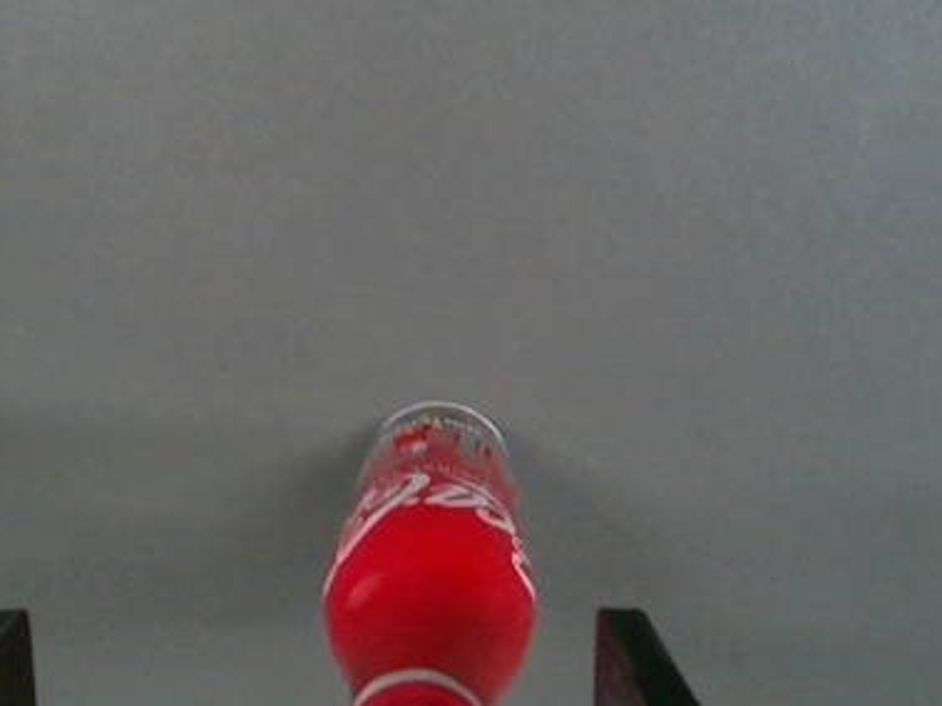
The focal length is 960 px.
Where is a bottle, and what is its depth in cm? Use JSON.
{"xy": [428, 573], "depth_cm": 21.6}
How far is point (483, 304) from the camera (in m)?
0.334
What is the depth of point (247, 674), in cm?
35.8
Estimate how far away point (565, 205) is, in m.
0.328
